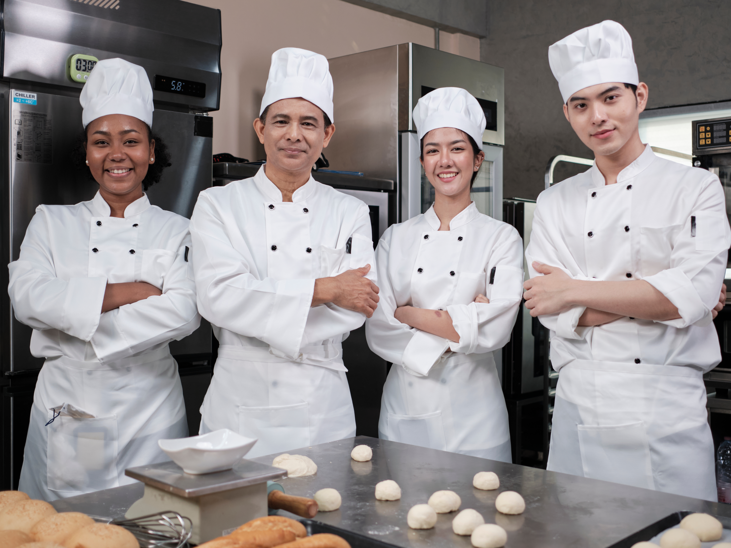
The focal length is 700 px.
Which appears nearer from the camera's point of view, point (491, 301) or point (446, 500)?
point (446, 500)

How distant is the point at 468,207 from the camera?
2439 millimetres

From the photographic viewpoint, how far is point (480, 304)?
85.6 inches

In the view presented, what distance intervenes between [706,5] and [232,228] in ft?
11.3

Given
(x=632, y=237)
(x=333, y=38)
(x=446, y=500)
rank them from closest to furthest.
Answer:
1. (x=446, y=500)
2. (x=632, y=237)
3. (x=333, y=38)

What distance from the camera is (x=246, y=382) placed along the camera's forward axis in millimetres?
2069

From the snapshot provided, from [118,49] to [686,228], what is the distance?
196 centimetres

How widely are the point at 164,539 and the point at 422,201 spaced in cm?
239

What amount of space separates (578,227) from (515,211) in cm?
167

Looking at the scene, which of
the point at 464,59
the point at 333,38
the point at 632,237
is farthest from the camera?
the point at 333,38

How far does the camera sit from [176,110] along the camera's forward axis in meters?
2.71

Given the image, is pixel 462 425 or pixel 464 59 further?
pixel 464 59

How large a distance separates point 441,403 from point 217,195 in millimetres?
956

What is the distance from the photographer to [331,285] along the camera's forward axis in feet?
6.56

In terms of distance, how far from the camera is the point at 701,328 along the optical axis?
6.18ft

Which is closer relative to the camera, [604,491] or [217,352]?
[604,491]

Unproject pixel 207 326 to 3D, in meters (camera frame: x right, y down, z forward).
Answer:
(-0.61, 0.20, 2.70)

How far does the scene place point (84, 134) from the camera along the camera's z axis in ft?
7.65

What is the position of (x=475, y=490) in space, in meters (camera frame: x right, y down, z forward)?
(0.21, 0.41, 1.33)

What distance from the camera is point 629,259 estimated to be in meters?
1.92

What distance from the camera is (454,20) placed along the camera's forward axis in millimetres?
4850

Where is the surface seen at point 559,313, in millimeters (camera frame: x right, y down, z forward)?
(542, 112, 1951)

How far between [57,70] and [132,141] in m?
0.39
